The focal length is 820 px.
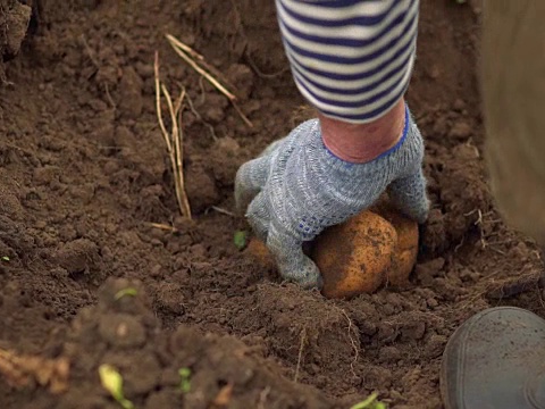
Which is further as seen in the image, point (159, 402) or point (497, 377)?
point (497, 377)

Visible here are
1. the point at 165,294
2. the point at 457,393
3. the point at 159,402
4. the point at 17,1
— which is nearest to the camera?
the point at 159,402

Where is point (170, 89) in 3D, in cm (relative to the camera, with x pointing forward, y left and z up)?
(268, 33, 38)

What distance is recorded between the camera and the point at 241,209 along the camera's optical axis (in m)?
2.36

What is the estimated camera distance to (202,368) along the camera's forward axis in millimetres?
1397

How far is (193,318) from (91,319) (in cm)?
58

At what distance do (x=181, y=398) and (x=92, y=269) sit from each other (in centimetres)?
79

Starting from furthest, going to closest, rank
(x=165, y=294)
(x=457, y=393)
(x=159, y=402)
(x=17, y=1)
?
(x=17, y=1)
(x=165, y=294)
(x=457, y=393)
(x=159, y=402)

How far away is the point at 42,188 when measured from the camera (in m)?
2.26

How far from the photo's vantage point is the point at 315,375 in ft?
5.94

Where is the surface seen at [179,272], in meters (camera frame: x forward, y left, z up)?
(2.18, 0.25, -0.18)

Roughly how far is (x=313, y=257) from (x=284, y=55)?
0.88m

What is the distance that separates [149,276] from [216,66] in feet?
2.95

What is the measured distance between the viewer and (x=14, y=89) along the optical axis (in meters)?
2.48

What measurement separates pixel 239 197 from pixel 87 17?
0.86 meters

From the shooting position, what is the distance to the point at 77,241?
6.81 feet

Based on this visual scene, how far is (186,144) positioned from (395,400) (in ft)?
3.91

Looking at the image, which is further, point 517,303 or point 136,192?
point 136,192

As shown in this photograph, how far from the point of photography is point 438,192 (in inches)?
96.1

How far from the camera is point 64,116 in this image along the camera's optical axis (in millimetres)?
2533

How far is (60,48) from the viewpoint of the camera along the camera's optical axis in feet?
8.54

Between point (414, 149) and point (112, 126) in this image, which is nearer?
point (414, 149)

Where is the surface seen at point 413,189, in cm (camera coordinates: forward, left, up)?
(211, -37, 4)
